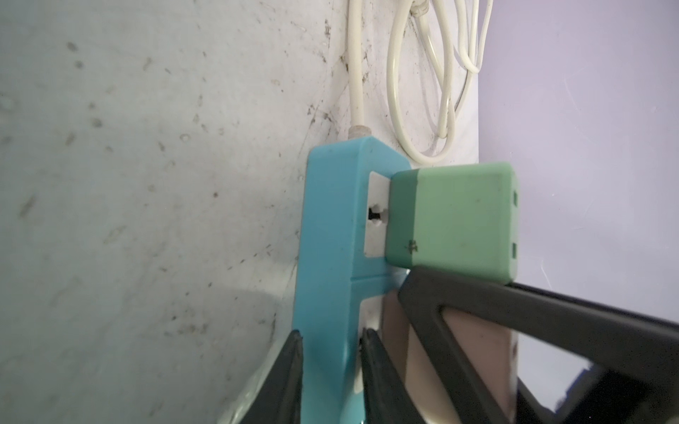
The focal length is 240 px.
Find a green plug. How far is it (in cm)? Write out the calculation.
Pixel: (453, 206)
Edges: (451, 271), (453, 166)
Apparent span = sqrt((453 - 451)**2 + (271 - 166)**2) = 105 px
Real span ~ 3.6 cm
Distance from the camera = focal length * real span / apparent span = 240 * 3.6 / 105 = 8.2 cm
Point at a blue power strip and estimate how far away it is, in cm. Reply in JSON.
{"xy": [340, 277], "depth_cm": 9.2}
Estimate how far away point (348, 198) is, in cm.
9.4
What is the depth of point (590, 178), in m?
0.351
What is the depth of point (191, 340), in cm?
7.8
